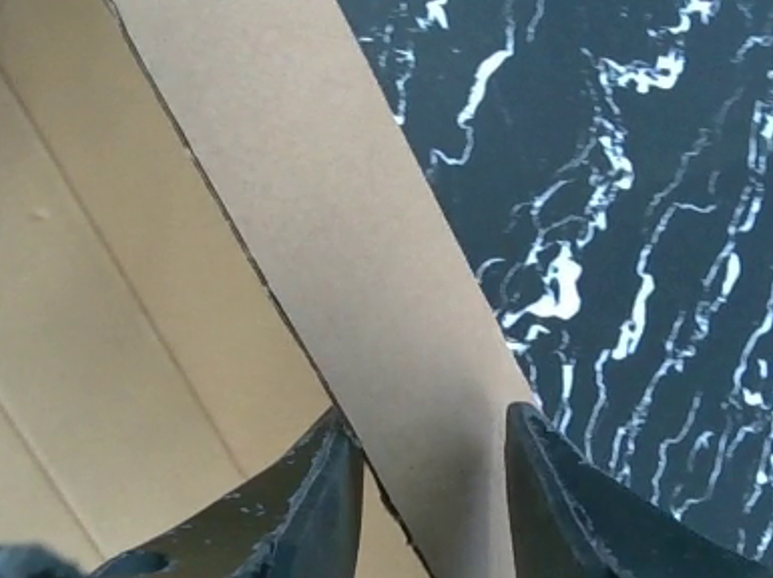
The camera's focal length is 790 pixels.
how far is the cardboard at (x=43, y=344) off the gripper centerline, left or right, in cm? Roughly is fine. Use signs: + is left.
14

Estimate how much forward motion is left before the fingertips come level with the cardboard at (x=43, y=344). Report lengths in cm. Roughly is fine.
9

